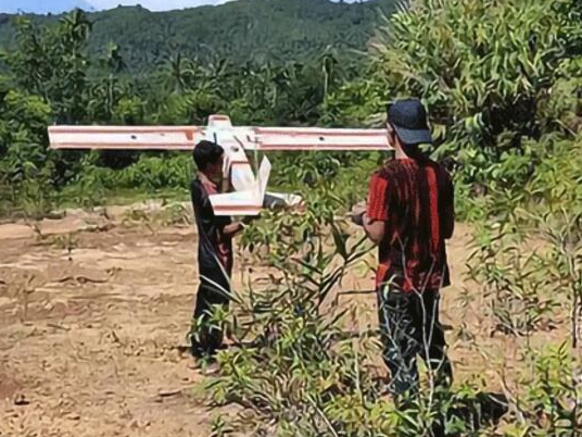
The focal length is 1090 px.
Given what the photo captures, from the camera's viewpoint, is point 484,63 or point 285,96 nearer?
point 484,63

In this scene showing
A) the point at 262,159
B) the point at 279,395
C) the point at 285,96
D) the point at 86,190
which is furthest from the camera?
the point at 285,96

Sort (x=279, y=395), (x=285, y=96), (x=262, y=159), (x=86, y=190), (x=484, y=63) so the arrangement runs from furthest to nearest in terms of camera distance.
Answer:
(x=285, y=96) > (x=86, y=190) > (x=484, y=63) > (x=262, y=159) > (x=279, y=395)

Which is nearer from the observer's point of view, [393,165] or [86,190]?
[393,165]

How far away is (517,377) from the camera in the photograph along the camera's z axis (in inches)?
135

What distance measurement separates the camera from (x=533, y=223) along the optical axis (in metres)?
4.14

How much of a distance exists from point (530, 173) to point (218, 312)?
26.5 ft

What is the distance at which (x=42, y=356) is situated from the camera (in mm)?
6647

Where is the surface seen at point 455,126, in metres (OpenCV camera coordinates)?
(1.91, -1.07, 12.60)

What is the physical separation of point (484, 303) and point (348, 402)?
120 cm

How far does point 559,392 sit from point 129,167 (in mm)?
30165

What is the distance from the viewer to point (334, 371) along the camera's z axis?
3715 mm

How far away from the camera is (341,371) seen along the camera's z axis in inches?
147

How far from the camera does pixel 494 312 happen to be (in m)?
3.81

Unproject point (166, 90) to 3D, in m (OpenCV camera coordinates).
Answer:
(-6.34, -6.51, 55.46)

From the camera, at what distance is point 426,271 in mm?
4256

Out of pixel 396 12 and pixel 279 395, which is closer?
pixel 279 395

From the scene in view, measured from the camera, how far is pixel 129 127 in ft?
20.0

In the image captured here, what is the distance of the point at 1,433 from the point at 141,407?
2.39ft

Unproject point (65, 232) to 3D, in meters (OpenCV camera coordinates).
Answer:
(-2.92, 0.18, 14.12)

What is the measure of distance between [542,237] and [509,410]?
91 cm

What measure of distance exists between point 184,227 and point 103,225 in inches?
46.2

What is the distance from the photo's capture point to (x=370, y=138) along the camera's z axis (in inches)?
248
